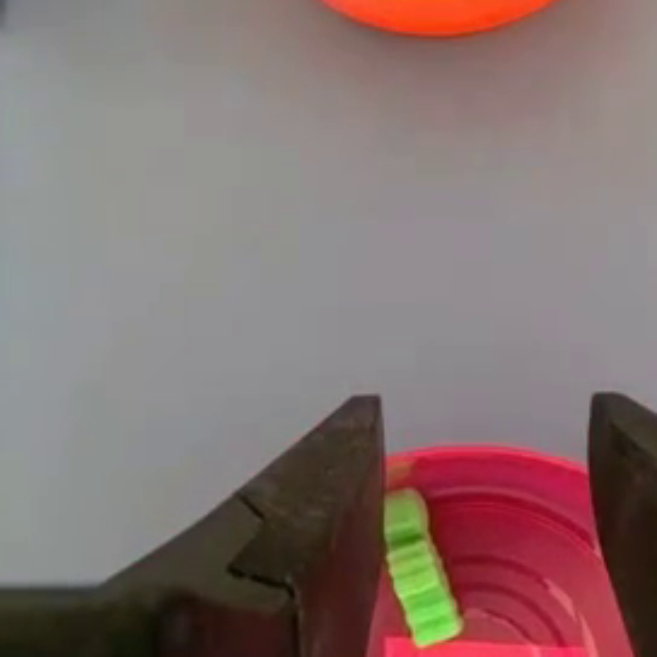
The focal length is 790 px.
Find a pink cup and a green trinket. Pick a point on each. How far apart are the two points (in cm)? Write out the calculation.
Pink cup: pixel (503, 578), depth ≈ 18.8 cm
Green trinket: pixel (414, 566), depth ≈ 17.3 cm
Offset across the image ≈ 2.3 cm
Depth offset = 18.8 − 17.3 = 1.5 cm
Distance = √(offset across the image² + depth offset²) = √(2.3² + 1.5²) = 2.7 cm
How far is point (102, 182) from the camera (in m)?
0.208
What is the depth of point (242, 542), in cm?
6.7
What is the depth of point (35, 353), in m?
0.207
